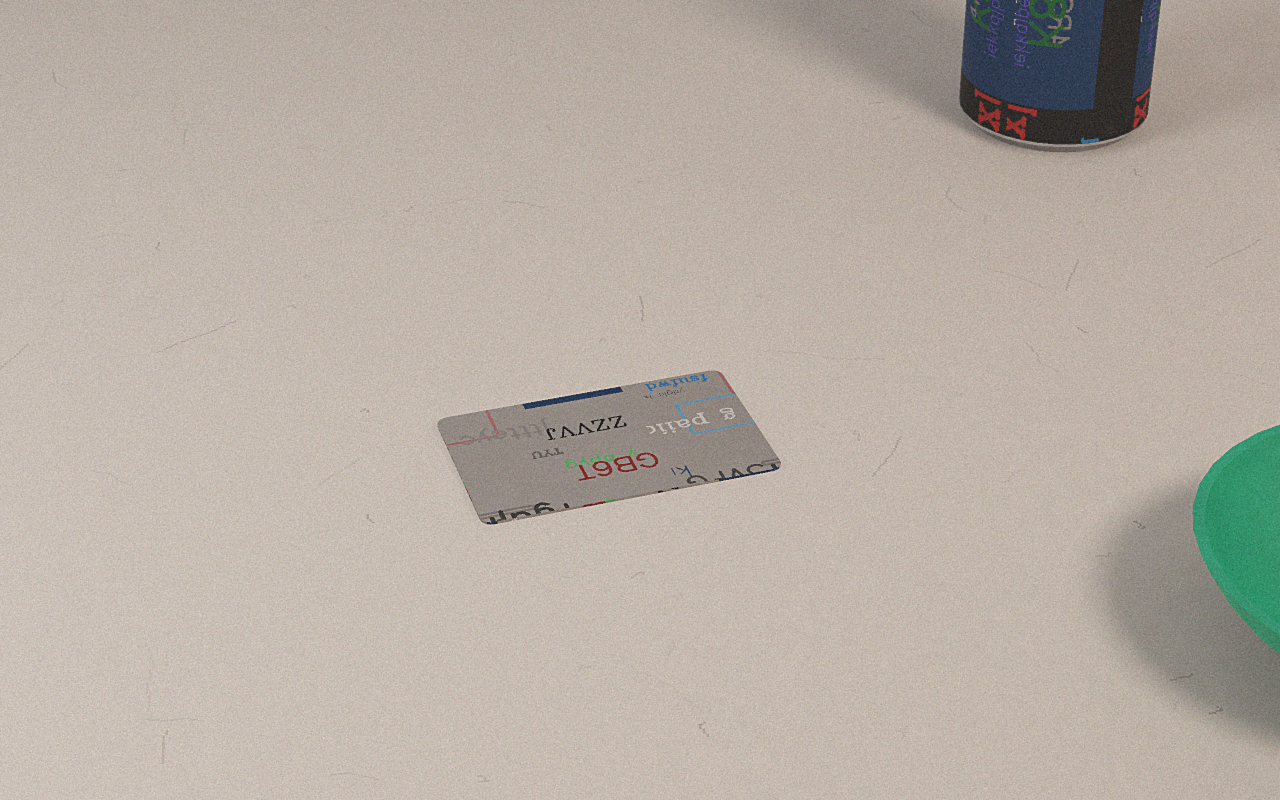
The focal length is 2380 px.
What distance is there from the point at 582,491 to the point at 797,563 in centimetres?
6.5

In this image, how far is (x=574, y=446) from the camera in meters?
0.666

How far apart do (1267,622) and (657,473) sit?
6.99 inches

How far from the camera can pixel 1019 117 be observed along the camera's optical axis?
812mm

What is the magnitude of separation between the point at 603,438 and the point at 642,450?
0.041 ft

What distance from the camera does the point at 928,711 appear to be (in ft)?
1.870

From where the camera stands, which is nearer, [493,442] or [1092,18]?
[493,442]

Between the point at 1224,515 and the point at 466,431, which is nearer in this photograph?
the point at 1224,515

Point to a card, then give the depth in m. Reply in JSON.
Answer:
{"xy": [605, 446], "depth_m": 0.666}

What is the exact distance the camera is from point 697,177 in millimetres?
805

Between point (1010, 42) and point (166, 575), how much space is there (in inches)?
13.76

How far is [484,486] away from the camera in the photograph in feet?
2.131

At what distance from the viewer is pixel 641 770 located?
1.815 feet

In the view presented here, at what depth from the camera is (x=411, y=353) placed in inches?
27.96

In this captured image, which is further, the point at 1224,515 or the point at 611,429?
the point at 611,429

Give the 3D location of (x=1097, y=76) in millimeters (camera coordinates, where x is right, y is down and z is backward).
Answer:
(154, -109, -800)

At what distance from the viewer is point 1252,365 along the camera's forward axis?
0.701 metres

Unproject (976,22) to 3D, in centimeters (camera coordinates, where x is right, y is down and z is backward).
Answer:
(11.5, -12.9, -81.1)
